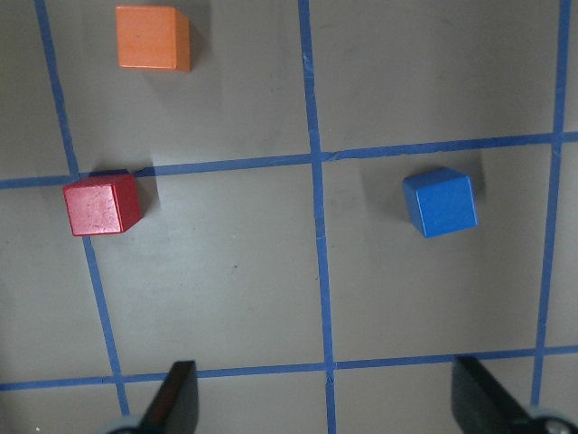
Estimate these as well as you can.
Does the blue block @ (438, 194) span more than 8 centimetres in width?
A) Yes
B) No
B)
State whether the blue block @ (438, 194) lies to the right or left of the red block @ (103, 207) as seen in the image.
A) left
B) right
B)
